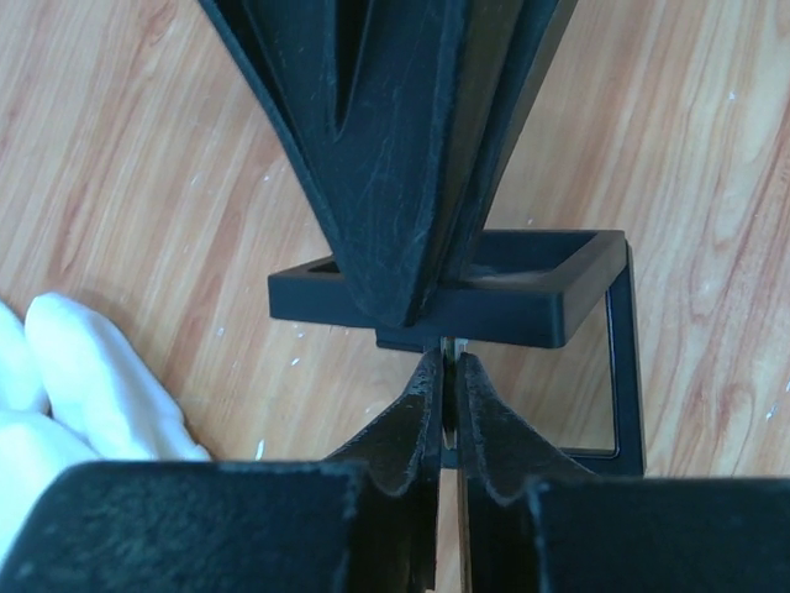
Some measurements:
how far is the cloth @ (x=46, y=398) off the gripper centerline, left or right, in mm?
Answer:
188 mm left.
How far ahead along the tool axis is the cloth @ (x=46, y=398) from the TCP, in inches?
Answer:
1.4 in.
